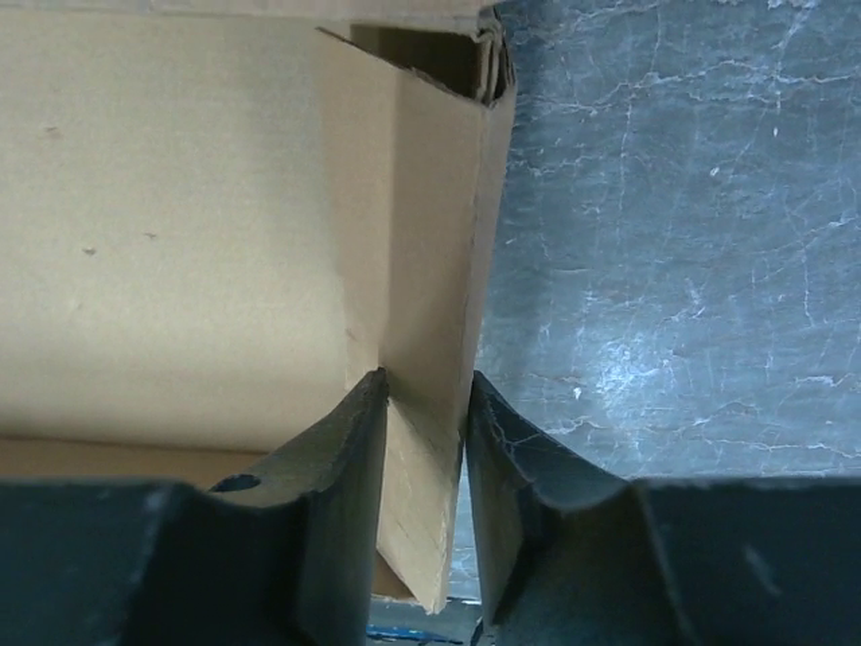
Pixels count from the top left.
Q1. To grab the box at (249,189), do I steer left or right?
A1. left

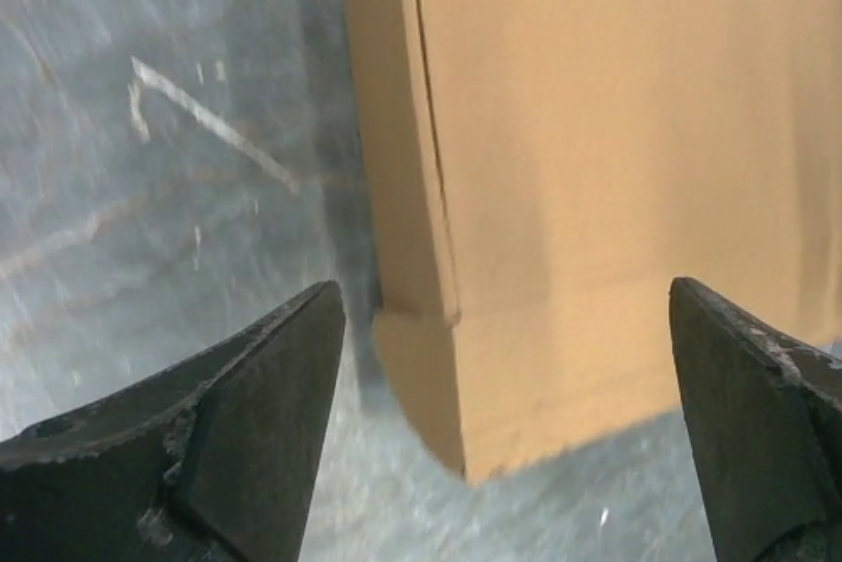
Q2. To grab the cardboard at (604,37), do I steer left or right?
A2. right

